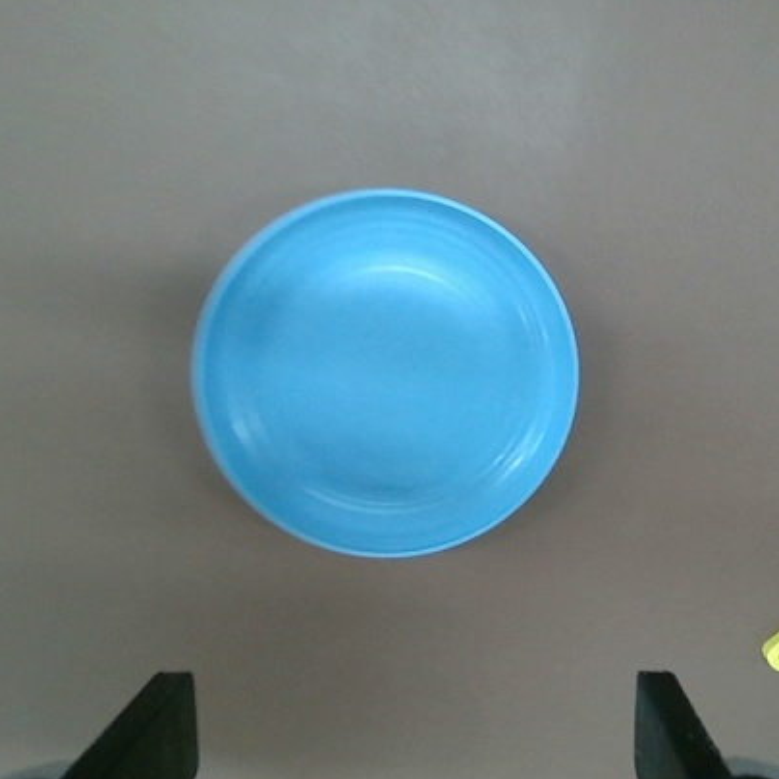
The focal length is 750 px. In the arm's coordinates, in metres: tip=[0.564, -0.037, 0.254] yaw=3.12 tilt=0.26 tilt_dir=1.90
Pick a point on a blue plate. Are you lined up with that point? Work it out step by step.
Blue plate: pixel (388, 357)
Going straight down, the gripper lands at: (401, 370)
Error right in the image ≈ -0.006 m
Error up in the image ≈ 0.008 m
Image right, in the arm's axes = (cos(yaw), sin(yaw)) = (cos(3.12), sin(3.12)) = (-1.000, 0.022)
Image up, in the arm's axes = (-sin(yaw), cos(yaw)) = (-0.022, -1.000)
Move = error right × image right + error up × image up = -0.006 × (-1.000, 0.022) + 0.008 × (-0.022, -1.000) = (0.006, -0.008) m
Target = tip + move = (0.564, -0.037) + (0.006, -0.008) = (0.570, -0.045) m
Distance to move = √(0.006² + (-0.008)²) = 0.010 m
Lined up (within 0.02 m)? 0.010 < 0.02, so yes
